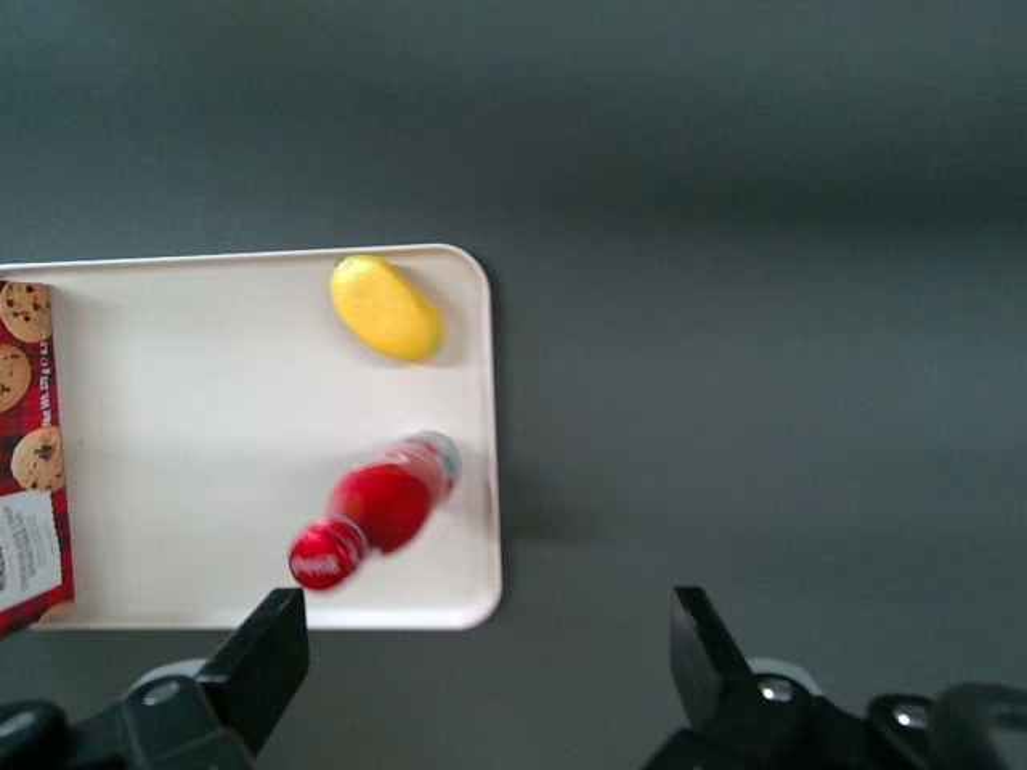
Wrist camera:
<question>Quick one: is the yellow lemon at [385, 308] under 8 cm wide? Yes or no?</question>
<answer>yes</answer>
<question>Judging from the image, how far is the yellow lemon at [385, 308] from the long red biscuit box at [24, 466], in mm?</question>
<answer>275 mm</answer>
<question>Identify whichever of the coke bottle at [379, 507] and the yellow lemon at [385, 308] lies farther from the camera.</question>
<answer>the yellow lemon</answer>
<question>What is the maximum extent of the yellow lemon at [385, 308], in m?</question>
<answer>0.08 m</answer>
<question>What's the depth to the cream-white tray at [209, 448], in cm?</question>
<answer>45 cm</answer>
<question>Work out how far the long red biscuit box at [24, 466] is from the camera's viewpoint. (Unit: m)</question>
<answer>0.42 m</answer>
